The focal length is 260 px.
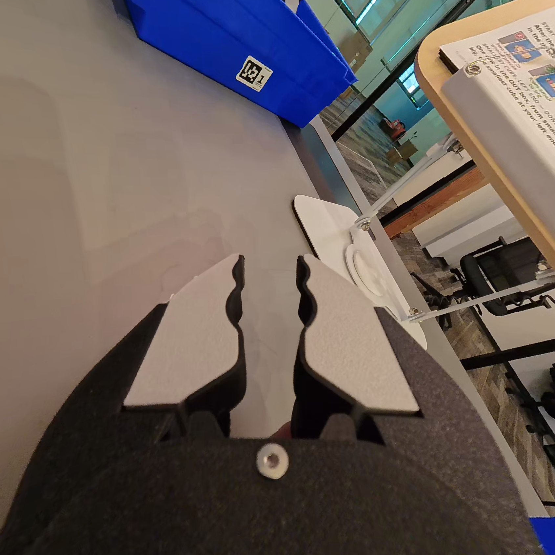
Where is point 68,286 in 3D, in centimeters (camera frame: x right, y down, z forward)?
(-9.8, 0.4, 12.1)

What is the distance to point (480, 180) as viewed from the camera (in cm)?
210.4

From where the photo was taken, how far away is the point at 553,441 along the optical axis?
3.15 meters

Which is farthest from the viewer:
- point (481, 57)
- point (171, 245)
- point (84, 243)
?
point (481, 57)

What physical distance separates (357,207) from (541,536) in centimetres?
42.2

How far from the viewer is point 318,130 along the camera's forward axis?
51.5 centimetres

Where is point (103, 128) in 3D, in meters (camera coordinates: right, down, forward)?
(-0.120, -0.102, 0.178)

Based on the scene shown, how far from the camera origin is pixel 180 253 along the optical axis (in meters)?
0.17

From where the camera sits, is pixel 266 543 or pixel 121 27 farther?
pixel 121 27

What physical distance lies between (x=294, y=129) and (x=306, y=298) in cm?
40.8

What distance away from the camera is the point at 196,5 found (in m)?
0.24

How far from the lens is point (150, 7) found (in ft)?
0.78

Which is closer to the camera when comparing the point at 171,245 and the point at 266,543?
the point at 266,543

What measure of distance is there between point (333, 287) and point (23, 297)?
12.9 centimetres

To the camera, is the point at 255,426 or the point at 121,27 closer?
the point at 255,426

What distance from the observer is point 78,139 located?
0.16 metres

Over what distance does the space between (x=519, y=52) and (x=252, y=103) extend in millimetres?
280

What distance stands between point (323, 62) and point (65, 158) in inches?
13.31

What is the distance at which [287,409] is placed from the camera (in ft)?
0.55

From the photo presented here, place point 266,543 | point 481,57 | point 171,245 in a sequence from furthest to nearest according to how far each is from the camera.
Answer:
point 481,57 → point 171,245 → point 266,543

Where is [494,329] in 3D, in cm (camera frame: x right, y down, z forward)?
(288.9, 71.2, 362.2)

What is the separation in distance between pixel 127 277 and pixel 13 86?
13.1 cm

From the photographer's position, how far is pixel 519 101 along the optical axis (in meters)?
0.22
